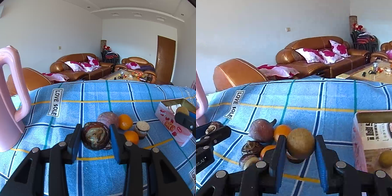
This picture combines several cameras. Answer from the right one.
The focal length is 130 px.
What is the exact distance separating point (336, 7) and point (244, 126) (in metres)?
4.068

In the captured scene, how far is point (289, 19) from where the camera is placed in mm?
2419

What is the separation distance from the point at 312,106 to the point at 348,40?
161.80 inches

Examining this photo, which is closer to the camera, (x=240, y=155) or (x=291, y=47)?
(x=240, y=155)

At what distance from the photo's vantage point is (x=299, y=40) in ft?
8.254

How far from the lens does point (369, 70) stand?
1.403 meters

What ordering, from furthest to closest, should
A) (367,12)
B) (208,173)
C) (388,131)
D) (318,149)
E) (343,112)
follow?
(367,12) → (343,112) → (388,131) → (208,173) → (318,149)

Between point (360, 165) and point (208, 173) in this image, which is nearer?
point (360, 165)

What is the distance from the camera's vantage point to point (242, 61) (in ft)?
3.867

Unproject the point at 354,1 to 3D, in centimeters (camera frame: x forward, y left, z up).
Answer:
(315.4, -189.0, 314.9)

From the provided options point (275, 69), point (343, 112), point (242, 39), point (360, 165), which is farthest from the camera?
point (242, 39)

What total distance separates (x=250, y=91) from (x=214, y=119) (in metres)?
0.142

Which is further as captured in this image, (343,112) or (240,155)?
(343,112)

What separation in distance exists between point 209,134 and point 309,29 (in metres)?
3.111

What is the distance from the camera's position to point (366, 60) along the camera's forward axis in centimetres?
277.9

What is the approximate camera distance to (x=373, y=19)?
298.4 cm

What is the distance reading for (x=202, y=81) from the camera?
70.74 inches

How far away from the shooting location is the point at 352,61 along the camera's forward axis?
2410 millimetres

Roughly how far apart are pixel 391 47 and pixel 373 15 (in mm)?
1227

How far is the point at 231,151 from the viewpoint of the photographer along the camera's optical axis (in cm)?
23.2

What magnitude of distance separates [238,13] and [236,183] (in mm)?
2478

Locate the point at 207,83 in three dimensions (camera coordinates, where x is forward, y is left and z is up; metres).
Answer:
(1.856, 1.418, 0.257)

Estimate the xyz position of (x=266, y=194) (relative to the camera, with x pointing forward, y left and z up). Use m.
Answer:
(0.146, 0.039, -0.132)
